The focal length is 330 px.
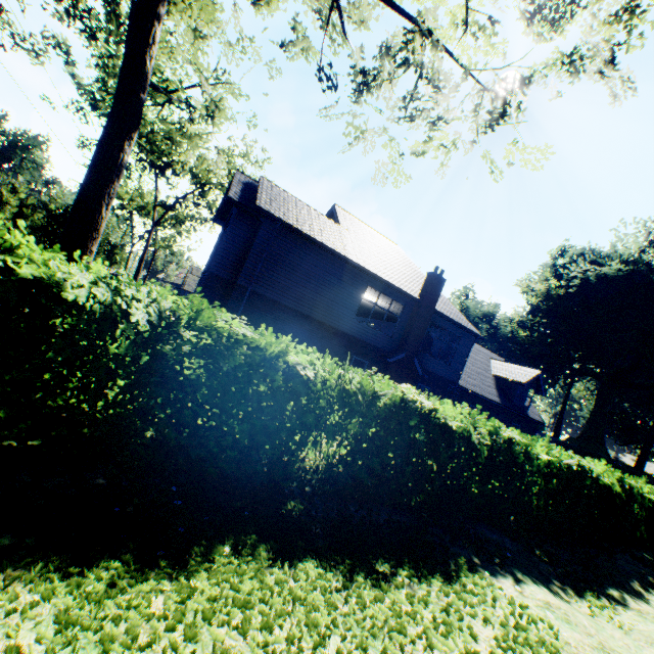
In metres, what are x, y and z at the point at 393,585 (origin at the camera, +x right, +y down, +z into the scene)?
(0.88, 3.39, 4.30)

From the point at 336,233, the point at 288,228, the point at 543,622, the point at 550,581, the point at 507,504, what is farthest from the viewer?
the point at 336,233

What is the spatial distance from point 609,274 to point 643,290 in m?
3.73

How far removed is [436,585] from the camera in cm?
461

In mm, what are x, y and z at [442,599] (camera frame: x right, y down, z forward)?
(1561, 3666, 4402)

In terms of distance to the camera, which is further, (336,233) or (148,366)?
(336,233)

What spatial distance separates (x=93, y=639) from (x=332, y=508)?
3785 millimetres

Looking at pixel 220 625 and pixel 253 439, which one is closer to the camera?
pixel 220 625

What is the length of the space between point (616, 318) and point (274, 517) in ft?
161

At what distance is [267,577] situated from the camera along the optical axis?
3.46m

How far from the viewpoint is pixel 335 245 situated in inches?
650

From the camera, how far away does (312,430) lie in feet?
20.3

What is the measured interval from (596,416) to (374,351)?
4541 centimetres

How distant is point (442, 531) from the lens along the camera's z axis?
6430 millimetres

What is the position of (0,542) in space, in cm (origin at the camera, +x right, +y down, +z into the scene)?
(-285, 188, 285)

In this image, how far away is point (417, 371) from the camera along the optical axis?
18.8 metres

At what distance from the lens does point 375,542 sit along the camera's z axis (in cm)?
507

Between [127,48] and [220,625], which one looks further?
[127,48]

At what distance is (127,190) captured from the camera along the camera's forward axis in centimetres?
4384

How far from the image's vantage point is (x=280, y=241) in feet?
49.5

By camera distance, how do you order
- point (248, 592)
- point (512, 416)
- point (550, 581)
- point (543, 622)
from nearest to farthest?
point (248, 592) < point (543, 622) < point (550, 581) < point (512, 416)

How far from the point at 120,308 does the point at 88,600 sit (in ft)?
10.4

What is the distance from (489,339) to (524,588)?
216 ft
